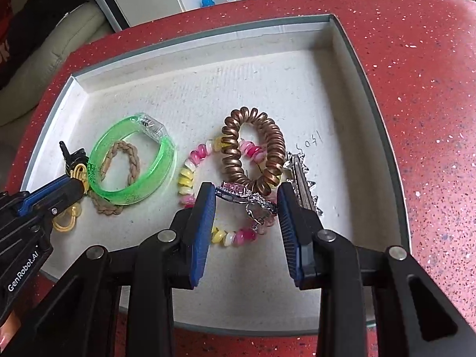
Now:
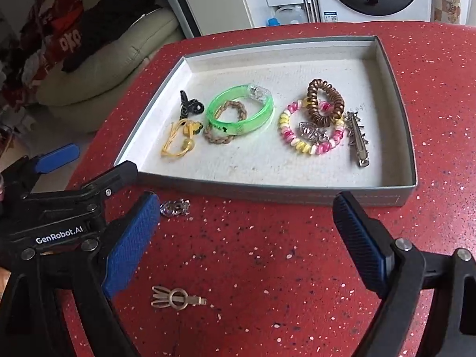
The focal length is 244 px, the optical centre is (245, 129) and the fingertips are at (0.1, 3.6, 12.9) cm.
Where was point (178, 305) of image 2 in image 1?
out of view
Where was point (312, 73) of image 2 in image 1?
[235, 81]
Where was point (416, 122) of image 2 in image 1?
[405, 155]
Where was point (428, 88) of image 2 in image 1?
[415, 90]
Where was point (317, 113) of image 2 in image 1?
[238, 168]
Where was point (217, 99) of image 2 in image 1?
[100, 144]
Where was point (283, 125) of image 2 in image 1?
[185, 190]
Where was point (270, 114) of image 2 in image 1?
[169, 165]
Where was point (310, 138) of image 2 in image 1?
[224, 216]
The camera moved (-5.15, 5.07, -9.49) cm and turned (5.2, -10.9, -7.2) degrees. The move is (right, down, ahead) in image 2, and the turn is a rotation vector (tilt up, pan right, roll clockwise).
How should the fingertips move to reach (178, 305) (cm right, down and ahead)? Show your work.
Match in image 1: out of view, so can't triangulate
Depth by eye ≈ 15.8 cm
Right of the camera ≈ -5.6 cm
Down from the camera ≈ 14.6 cm
From the fingertips = (right, down, depth) − fingertips = (-5.6, 14.6, 15.8) − (0.1, 3.6, 12.9) = (-5.7, 11.0, 2.9) cm
Between the fingers? no
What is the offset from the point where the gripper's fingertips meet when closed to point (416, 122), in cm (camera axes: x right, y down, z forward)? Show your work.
Match in image 1: (405, 155)
Lens distortion: too large to triangulate
Depth by eye ≈ 20.6 cm
Right of the camera ≈ 17.7 cm
Down from the camera ≈ -0.7 cm
From the fingertips = (right, down, depth) − fingertips = (17.7, -0.7, 20.6) − (0.1, 3.6, 12.9) = (17.6, -4.3, 7.7) cm
Between the fingers? no
